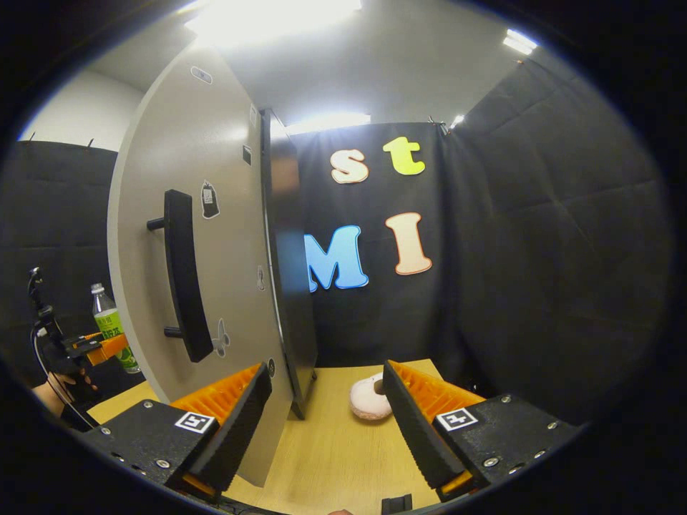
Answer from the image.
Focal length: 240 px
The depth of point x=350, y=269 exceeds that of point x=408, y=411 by 92.6 cm.
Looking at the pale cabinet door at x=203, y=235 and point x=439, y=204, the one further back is point x=439, y=204.
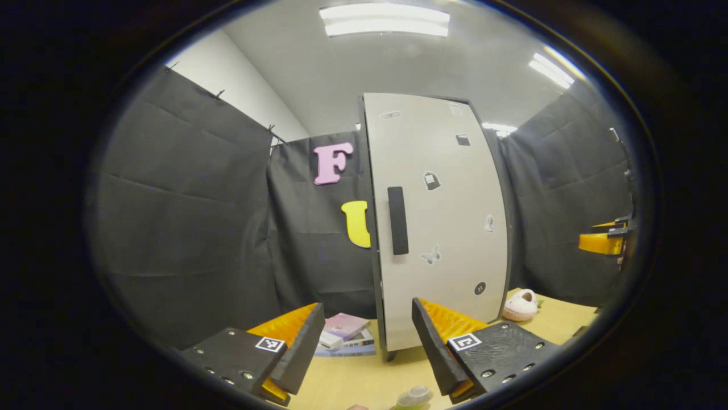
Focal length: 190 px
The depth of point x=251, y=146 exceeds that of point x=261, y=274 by 15.0 cm.
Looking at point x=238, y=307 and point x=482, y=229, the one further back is point x=238, y=307.
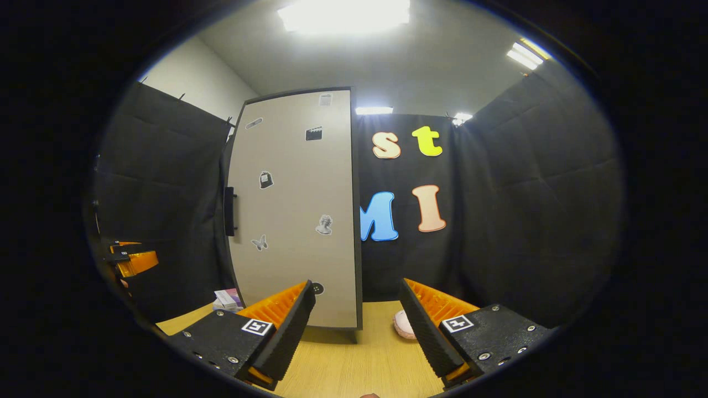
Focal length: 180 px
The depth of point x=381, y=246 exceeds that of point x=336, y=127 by 53.2 cm.
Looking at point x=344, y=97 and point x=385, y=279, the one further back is point x=385, y=279.
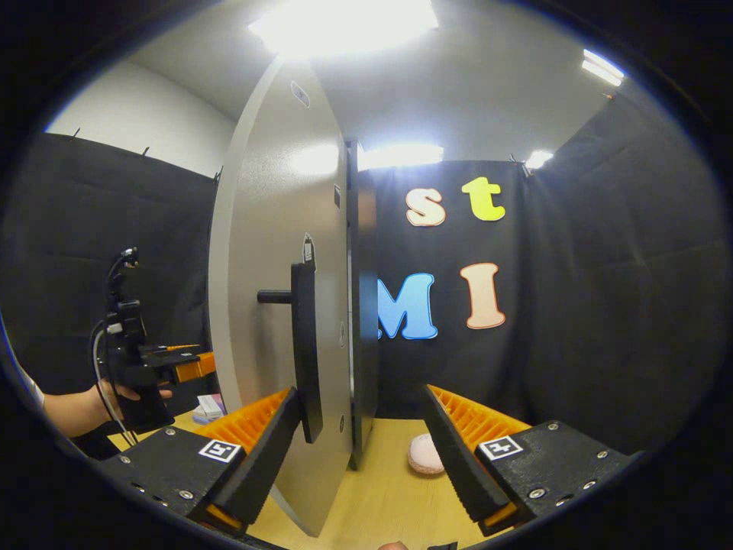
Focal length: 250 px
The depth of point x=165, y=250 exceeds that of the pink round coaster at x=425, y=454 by 46.3 cm.
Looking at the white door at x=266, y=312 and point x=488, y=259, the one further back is point x=488, y=259.
